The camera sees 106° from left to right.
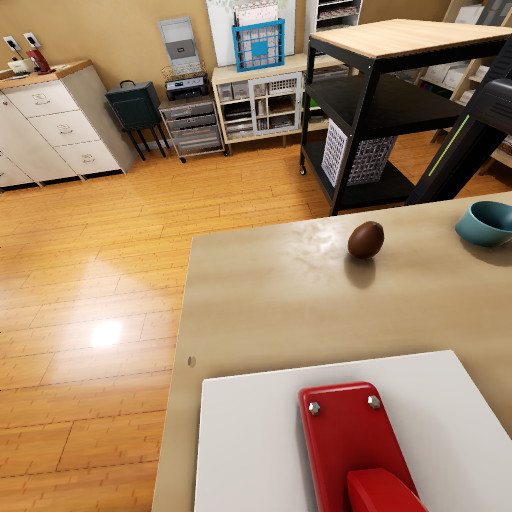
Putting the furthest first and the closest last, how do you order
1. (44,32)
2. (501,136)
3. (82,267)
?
(44,32)
(82,267)
(501,136)

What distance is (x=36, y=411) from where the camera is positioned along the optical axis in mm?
892

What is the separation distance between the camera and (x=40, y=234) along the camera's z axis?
1691 mm

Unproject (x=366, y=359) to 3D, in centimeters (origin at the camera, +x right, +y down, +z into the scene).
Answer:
(13.5, 12.6, 23.4)

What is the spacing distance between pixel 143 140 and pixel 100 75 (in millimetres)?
621

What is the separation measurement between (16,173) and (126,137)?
1.171 m

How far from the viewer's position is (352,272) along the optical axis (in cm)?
30.6

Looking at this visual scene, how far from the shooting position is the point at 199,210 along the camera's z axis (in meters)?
1.660

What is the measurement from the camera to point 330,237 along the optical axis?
35.4cm

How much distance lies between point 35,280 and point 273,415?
1990mm

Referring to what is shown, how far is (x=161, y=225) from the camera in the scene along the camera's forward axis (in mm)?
1594

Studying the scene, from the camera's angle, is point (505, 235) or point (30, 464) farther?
point (30, 464)

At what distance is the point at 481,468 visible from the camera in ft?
0.520

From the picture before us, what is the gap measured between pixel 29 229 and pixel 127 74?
1807 mm

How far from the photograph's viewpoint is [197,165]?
214.6 cm

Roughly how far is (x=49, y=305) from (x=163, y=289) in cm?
75.1

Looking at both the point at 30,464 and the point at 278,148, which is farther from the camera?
the point at 278,148

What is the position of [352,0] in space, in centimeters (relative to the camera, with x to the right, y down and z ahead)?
(81.7, -216.2, 162.2)

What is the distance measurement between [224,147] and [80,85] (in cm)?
133.0

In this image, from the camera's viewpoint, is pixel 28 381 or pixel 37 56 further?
pixel 37 56

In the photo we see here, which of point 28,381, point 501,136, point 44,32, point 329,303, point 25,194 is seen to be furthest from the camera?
point 25,194

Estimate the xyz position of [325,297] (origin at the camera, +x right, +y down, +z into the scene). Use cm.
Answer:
(10.4, 6.2, 28.6)

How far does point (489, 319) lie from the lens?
0.807ft
